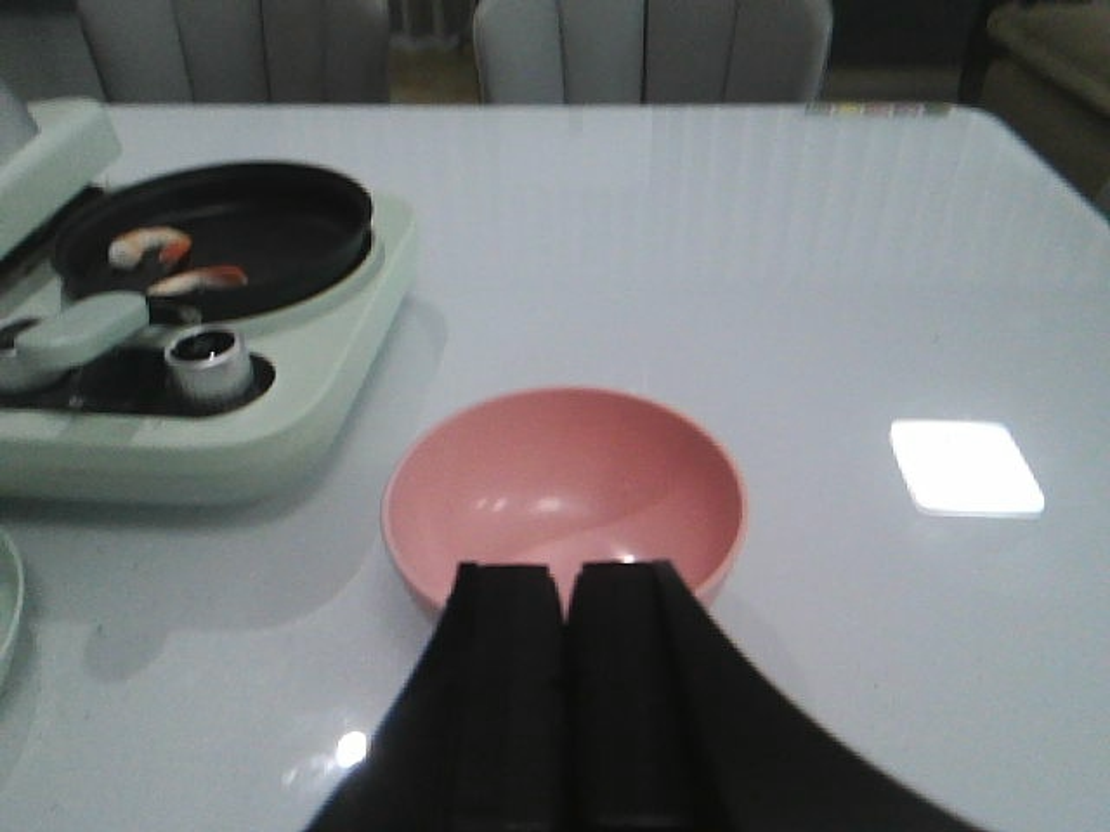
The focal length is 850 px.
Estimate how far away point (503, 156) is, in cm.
77.5
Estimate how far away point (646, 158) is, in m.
0.77
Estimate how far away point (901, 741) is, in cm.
30.1
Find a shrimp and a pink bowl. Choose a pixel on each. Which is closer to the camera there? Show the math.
Shrimp: pixel (129, 247), depth ~ 49.3 cm
Pink bowl: pixel (564, 477), depth ~ 38.7 cm
Depths: 38.7 < 49.3
Answer: pink bowl
